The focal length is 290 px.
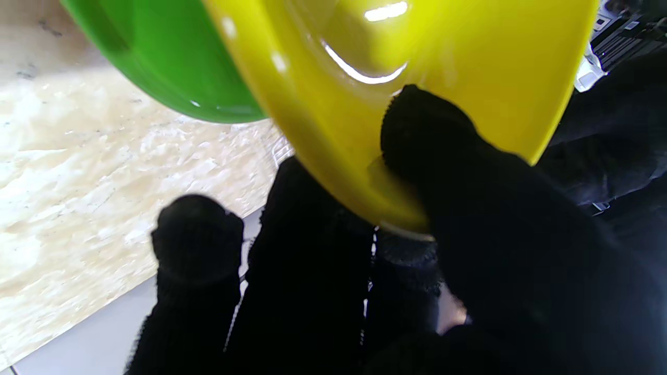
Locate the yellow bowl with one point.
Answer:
[417,78]

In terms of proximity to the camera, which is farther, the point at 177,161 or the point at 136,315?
the point at 136,315

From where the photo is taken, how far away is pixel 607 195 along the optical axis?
168 mm

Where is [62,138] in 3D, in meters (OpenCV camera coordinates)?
(-0.144, -0.027, 0.157)

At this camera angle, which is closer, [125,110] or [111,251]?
[125,110]

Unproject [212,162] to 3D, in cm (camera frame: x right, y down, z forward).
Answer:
(-11.5, -2.5, 30.2)

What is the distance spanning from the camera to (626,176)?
162 mm

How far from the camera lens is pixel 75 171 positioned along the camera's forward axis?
181mm

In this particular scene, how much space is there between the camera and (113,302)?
407mm

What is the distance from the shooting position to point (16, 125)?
134 mm

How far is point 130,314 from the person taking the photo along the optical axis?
40.7 cm

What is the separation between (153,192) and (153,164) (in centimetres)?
4.3

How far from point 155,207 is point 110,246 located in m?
0.057

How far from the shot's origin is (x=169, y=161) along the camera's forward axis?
245mm

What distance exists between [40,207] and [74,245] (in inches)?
2.82

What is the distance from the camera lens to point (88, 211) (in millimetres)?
219

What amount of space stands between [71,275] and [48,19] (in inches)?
9.95

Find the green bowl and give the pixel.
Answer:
(171,57)

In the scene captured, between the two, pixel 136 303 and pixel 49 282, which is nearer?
pixel 49 282
